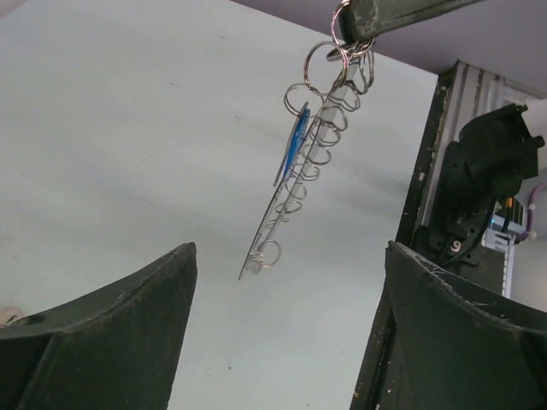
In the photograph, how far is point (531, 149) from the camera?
36.5 centimetres

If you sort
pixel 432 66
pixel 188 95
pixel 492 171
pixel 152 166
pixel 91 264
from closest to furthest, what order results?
pixel 492 171 → pixel 91 264 → pixel 152 166 → pixel 188 95 → pixel 432 66

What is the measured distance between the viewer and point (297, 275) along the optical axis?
44.0 cm

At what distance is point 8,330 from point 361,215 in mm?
455

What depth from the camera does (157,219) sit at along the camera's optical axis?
1.512 feet

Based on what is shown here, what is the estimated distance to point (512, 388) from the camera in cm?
6.2

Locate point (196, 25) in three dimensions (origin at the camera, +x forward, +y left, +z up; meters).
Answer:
(0.656, 0.136, 0.318)

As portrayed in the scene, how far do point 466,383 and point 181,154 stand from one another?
479 millimetres

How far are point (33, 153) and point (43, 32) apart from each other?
245 millimetres

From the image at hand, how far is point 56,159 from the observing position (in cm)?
49.3

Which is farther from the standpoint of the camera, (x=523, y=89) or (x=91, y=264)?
(x=523, y=89)

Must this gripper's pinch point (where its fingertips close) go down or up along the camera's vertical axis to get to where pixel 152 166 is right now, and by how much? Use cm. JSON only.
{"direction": "up", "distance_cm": 7.0}

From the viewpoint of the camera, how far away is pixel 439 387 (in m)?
0.094

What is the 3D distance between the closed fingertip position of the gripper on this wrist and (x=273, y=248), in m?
0.308

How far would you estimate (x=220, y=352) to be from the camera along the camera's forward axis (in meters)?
0.391

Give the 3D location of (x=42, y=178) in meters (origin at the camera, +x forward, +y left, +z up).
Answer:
(0.478, 0.291, 0.034)

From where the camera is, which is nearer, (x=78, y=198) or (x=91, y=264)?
(x=91, y=264)

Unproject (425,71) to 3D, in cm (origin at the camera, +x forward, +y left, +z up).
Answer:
(65.2, -27.6, 24.4)

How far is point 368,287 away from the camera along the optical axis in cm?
44.2

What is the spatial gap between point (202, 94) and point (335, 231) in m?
0.295

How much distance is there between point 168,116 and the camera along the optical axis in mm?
545

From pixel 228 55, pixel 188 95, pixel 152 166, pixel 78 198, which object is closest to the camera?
pixel 78 198

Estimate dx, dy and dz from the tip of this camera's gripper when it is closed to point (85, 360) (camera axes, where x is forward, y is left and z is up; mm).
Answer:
(-76, 44, -11)

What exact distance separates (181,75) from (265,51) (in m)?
0.152

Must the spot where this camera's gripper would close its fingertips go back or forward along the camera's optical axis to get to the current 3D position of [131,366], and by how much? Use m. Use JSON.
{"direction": "back", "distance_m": 0.056}

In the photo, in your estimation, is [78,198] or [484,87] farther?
[484,87]

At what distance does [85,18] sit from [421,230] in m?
0.644
